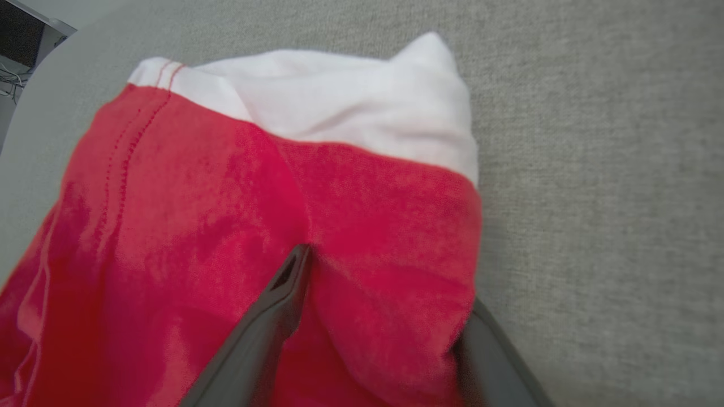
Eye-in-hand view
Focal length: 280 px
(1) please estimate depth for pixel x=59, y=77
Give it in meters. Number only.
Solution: 0.264
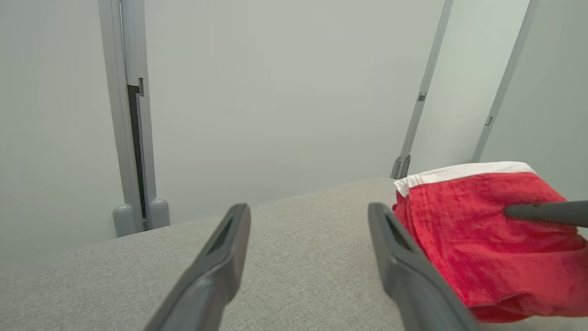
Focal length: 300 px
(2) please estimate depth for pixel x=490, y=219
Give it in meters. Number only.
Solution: 0.267
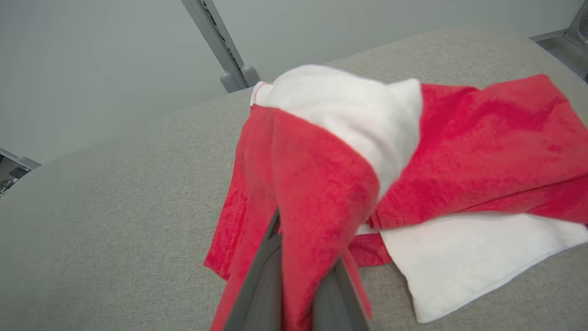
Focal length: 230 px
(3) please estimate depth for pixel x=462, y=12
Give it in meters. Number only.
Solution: 0.560
